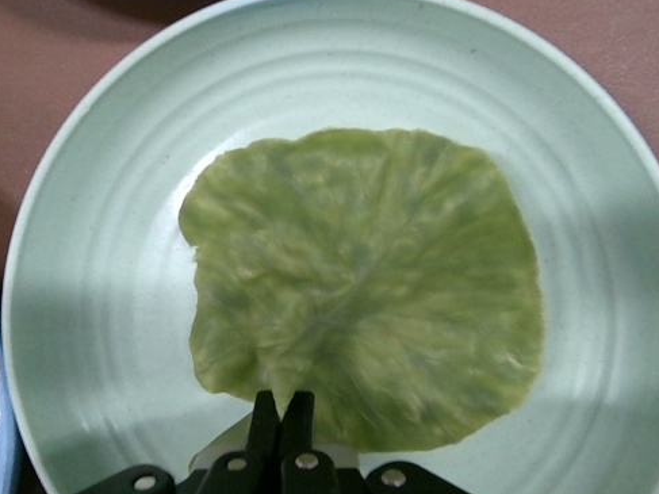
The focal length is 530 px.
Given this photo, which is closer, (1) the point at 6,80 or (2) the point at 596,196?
(2) the point at 596,196

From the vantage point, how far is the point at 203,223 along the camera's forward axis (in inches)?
6.39

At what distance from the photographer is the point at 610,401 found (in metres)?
0.153

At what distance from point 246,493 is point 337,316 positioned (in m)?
0.060

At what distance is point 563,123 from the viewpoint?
145 millimetres

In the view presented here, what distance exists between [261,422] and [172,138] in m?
0.088

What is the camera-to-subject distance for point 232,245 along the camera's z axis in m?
0.160

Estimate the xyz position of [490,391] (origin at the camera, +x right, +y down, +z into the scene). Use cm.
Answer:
(4.7, 4.2, 15.5)

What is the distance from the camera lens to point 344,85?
0.159m

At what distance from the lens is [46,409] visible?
156 millimetres

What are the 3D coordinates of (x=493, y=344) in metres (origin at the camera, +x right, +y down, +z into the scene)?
(0.048, 0.029, 0.156)

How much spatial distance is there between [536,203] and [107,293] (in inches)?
5.33

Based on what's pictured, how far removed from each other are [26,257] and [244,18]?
9.2 cm

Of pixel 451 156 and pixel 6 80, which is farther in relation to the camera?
pixel 6 80

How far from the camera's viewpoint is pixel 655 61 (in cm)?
15.9

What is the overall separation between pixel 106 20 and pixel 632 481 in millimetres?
211

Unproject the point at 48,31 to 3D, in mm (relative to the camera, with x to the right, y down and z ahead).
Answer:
(-96, -73, 173)

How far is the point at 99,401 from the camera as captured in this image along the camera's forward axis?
0.165 m

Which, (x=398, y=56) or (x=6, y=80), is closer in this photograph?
(x=398, y=56)

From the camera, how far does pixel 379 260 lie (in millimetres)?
155

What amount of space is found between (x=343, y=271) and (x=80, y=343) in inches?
3.35
